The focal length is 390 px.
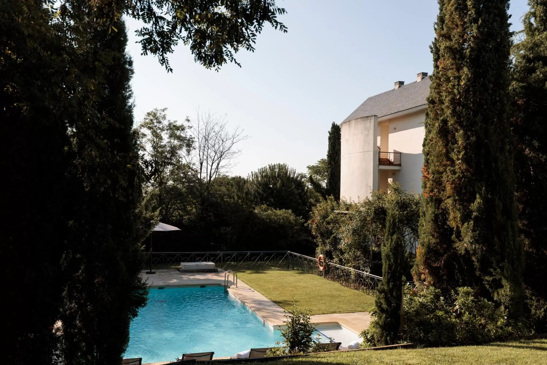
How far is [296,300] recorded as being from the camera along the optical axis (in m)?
13.2

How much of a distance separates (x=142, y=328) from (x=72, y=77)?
9.67 metres

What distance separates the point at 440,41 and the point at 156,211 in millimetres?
11850

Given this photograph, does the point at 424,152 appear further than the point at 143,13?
Yes

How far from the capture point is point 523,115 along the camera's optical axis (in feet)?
31.4

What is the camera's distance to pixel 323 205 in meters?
18.8

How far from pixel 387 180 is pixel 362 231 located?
21.9 feet

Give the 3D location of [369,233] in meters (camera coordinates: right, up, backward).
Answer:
(3.82, -2.00, -15.47)

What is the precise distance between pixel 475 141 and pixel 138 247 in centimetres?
731

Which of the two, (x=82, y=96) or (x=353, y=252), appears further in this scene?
(x=353, y=252)

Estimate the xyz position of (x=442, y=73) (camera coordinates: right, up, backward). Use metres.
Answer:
(4.03, 2.58, -9.28)

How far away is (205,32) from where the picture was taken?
6012 mm

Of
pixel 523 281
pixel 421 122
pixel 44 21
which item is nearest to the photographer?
pixel 44 21

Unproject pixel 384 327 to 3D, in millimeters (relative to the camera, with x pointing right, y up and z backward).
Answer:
(2173, -2841, -7652)

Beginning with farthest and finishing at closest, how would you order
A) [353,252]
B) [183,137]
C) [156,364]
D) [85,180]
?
[183,137] → [353,252] → [156,364] → [85,180]

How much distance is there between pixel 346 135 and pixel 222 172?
45.3 feet

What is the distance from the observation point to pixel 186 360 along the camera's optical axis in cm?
638

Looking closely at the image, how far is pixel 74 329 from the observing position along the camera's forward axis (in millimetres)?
5082

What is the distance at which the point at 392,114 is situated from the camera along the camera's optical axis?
20531 mm

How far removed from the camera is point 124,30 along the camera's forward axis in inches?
239

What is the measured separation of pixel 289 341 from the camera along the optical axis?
746 cm

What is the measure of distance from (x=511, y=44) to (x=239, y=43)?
7040 mm

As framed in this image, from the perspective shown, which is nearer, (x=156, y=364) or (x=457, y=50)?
(x=156, y=364)
